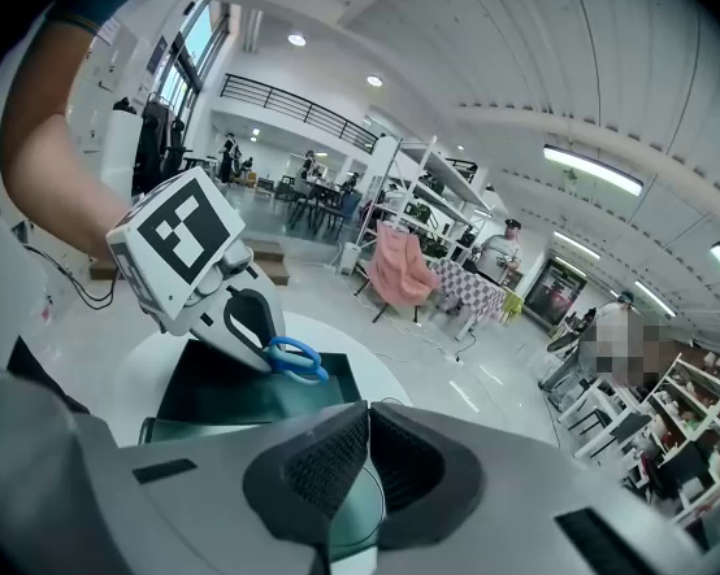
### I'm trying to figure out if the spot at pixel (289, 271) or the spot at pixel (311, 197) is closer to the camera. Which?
Closer: the spot at pixel (289, 271)

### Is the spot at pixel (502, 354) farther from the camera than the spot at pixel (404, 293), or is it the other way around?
Farther: the spot at pixel (502, 354)

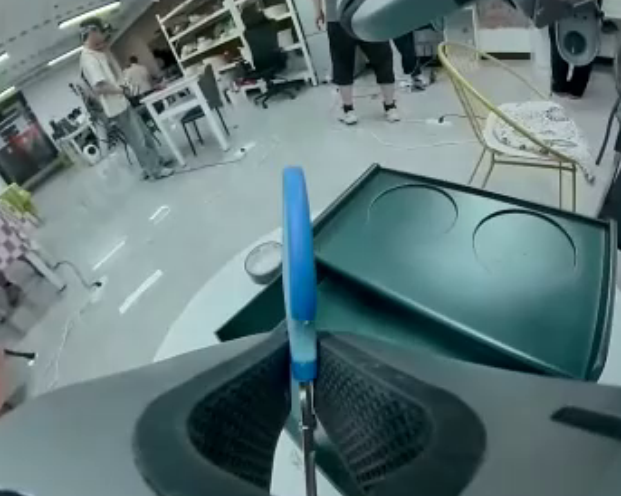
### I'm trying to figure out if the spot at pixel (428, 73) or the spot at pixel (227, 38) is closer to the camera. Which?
Closer: the spot at pixel (428, 73)

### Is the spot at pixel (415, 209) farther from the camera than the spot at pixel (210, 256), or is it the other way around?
Farther: the spot at pixel (210, 256)

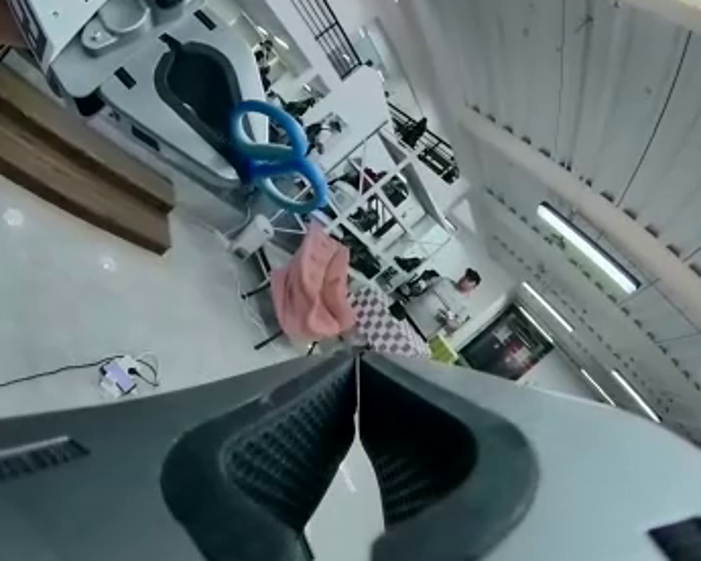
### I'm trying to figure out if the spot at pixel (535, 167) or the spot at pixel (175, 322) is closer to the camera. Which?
Closer: the spot at pixel (175, 322)

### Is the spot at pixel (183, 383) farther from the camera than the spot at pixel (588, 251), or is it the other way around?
Farther: the spot at pixel (588, 251)

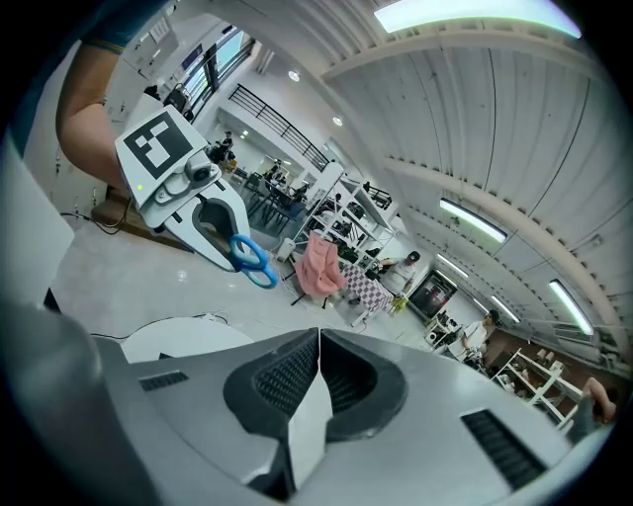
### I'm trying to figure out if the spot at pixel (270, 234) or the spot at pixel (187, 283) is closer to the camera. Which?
Closer: the spot at pixel (187, 283)

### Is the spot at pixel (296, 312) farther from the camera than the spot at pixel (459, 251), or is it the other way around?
Farther: the spot at pixel (459, 251)

